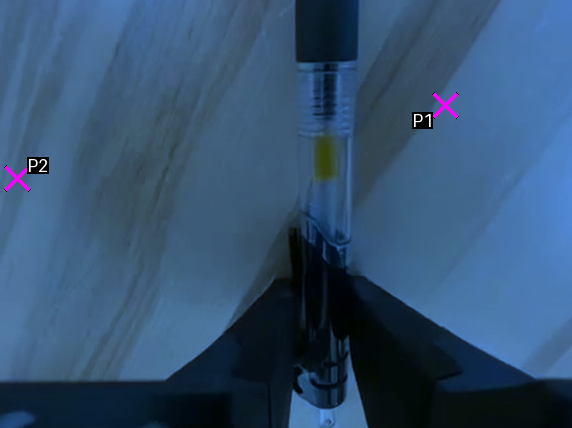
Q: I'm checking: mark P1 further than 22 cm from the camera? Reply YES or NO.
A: NO
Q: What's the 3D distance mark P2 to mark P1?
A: They're about 9.5 cm apart.
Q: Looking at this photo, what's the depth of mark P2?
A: It's roughly 9.6 cm from the lens.
